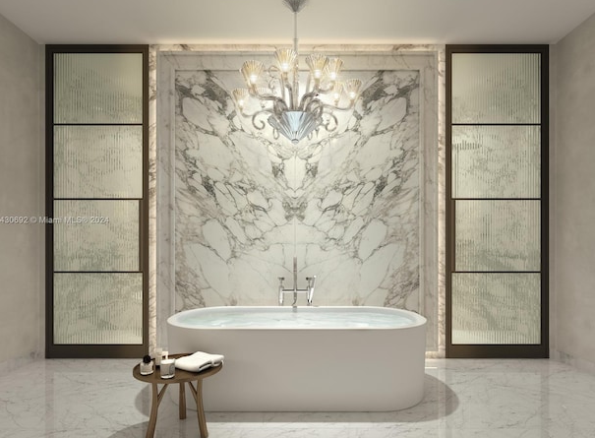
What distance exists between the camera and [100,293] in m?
4.14

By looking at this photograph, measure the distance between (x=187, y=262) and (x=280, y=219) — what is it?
955 mm

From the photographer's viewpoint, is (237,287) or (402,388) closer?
(402,388)

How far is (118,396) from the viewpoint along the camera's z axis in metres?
3.20

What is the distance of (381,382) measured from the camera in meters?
2.91

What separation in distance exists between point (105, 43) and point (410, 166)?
3.02 metres

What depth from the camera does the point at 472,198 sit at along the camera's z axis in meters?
4.11

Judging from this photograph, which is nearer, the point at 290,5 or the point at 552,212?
the point at 290,5

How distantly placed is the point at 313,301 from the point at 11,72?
10.6ft

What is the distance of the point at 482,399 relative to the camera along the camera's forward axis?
311cm

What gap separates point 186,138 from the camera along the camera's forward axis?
4.18 m

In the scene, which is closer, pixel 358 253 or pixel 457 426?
pixel 457 426

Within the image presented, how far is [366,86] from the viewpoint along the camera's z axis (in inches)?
164

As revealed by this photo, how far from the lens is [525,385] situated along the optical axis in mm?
3397

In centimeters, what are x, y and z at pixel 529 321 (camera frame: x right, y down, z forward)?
(212, 94, 412)

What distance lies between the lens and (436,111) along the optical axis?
4136mm

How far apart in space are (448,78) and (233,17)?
1993mm

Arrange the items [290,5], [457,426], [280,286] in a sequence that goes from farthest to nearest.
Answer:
1. [280,286]
2. [290,5]
3. [457,426]

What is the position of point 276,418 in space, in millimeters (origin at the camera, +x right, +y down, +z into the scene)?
(-129, 1247, 2811)

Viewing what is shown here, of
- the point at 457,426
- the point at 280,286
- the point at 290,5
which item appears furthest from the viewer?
the point at 280,286

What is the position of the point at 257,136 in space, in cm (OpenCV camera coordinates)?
(-37, -76, 418)

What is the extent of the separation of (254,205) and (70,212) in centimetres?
168

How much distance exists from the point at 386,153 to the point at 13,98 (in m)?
3.24
